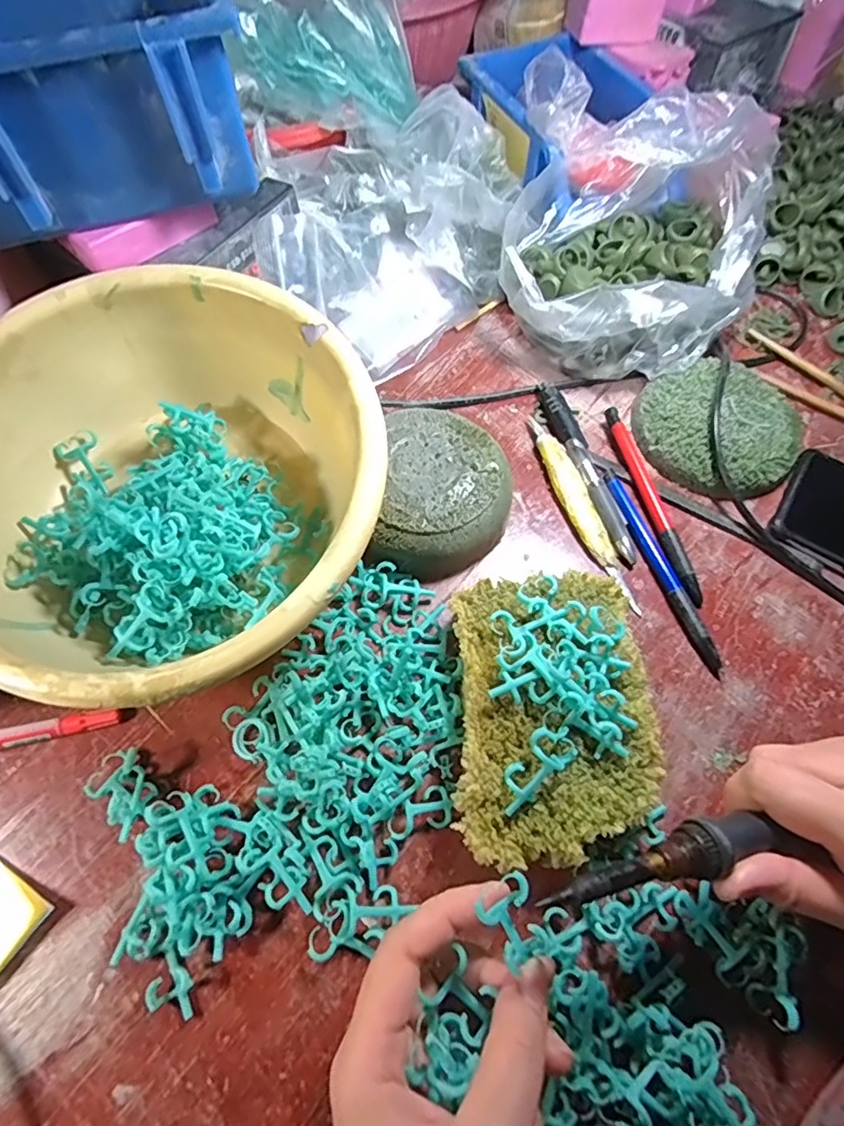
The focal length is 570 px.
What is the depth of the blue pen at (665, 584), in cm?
34.6
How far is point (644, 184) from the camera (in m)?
0.361
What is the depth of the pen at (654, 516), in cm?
36.4
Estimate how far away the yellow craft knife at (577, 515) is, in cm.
36.4
